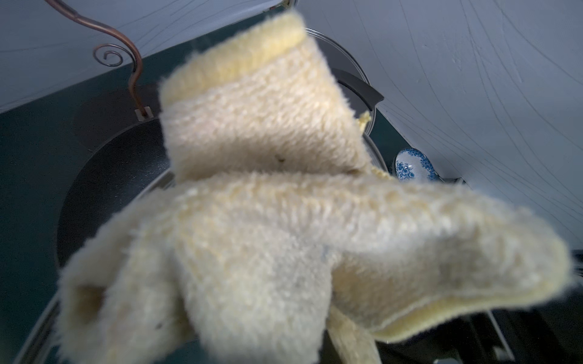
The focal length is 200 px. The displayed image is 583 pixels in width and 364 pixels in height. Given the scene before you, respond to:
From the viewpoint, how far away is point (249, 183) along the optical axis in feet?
0.167

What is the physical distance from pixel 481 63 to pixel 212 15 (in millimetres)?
589

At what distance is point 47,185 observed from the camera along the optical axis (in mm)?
329

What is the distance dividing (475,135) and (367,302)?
0.626 meters

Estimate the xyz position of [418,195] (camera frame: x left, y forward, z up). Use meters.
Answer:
(-0.032, 0.050, -0.004)

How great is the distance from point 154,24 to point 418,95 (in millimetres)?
624

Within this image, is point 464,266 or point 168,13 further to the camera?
point 168,13

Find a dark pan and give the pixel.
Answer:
[110,176]

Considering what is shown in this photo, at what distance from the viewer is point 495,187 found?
0.541 m

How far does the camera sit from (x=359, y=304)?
0.062 meters

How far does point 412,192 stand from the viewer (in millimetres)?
51

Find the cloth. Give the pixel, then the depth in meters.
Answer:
(268, 220), 0.051 meters

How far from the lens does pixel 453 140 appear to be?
1.760 feet

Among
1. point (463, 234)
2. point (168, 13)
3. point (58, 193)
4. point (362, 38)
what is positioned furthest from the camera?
point (362, 38)

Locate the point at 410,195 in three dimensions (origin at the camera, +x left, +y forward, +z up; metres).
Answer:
(-0.030, 0.050, -0.004)

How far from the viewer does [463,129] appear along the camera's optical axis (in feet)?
1.662

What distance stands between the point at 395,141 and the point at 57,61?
72.5 cm

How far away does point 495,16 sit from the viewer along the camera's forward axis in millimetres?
369

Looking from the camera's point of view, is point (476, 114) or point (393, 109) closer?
point (476, 114)
